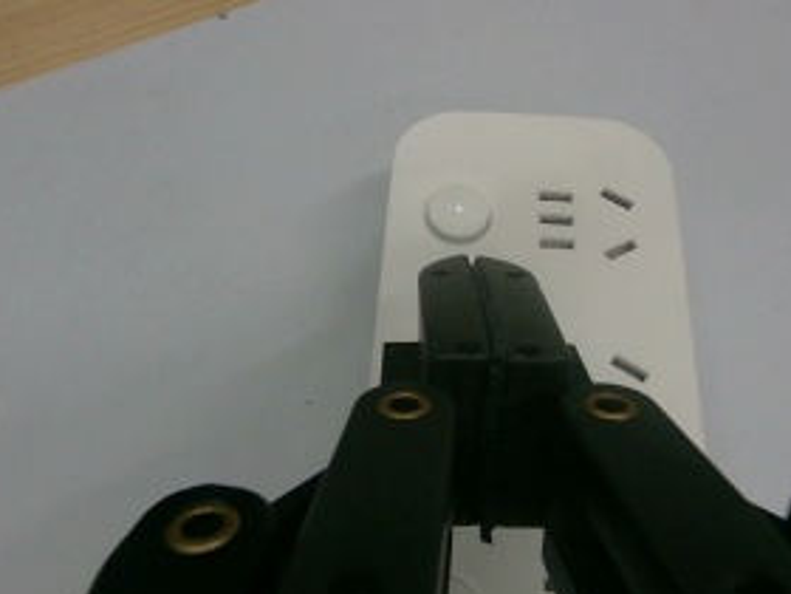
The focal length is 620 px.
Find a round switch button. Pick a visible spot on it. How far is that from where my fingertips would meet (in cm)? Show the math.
Where the fingertips would meet: at (484, 350), depth ≈ 11.2 cm
Round switch button: at (459, 213), depth ≈ 14.3 cm
Forward = object depth - fingertip depth = 14.3 - 11.2 = 3.1 cm
Right of the fingertips ≈ -0.3 cm
Down from the fingertips ≈ -3.1 cm
Total distance = √(forward² + right² + down²) = √(3.1² + (-0.3)² + (-3.1)²) = 4.4 cm
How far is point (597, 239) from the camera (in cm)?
14.2
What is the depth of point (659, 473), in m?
0.065
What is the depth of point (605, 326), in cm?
13.3
